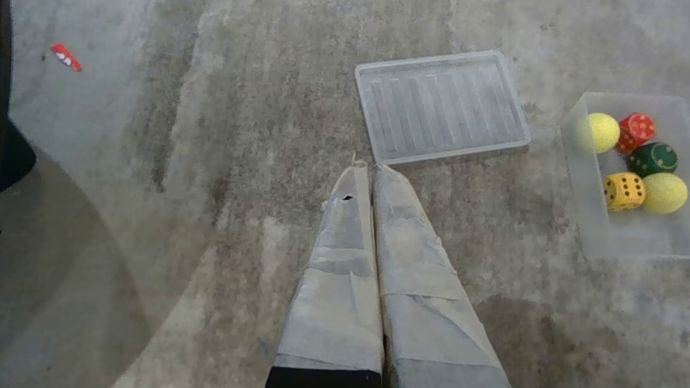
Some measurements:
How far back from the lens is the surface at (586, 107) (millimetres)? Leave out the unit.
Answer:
738
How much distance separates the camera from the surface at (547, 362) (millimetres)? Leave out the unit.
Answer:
664
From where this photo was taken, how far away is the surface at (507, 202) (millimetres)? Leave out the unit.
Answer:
735
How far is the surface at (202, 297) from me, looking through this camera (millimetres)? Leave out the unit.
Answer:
627
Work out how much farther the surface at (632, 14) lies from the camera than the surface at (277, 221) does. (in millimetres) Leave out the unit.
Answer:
219
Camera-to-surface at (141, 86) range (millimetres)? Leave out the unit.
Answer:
716
